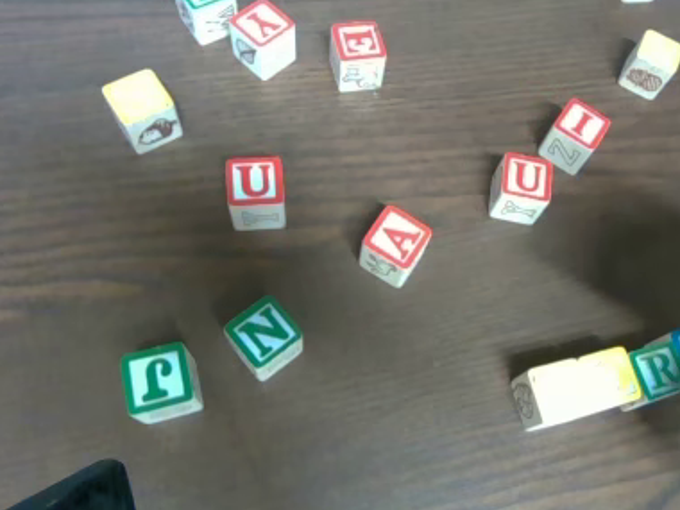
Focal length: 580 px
If the green block near (263, 331) were nudged slightly leftward in the image, would it get farther sideways from the cube near (160, 374)?
no

If the green block near (263, 331) were pushed straight toward the yellow-topped block near (136, 93), which way would it move from the camera's view, left or right?
left

In the picture, is moving to the yellow-topped block near (136, 93) from the centre a move towards or away from the left edge?
towards

Poking the cube near (160, 374) so it moves toward the image's vertical centre line: left or right side?
left

